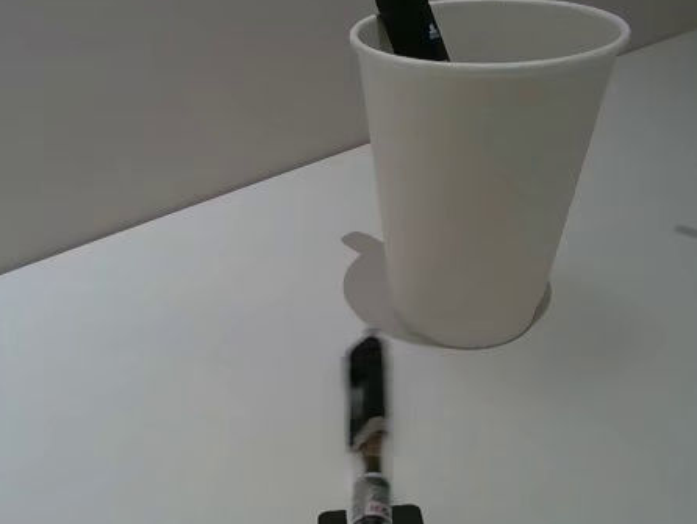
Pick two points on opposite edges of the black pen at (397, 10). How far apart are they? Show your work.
Actual size ~ 1.7 cm
Opposite edges: (380, 17), (427, 0)
Size in pixels = sqrt((427 - 380)**2 + (17 - 0)**2) = 50 px
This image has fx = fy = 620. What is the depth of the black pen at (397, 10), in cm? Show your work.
Depth = focal length * actual size / size in pixels = 620 * 1.7 / 50 = 21.1 cm
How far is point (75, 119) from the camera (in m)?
0.307
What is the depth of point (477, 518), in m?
0.189
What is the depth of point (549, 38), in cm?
22.9
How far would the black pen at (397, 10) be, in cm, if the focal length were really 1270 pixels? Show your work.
Depth = focal length * actual size / size in pixels = 1270 * 1.7 / 50 = 43.2 cm
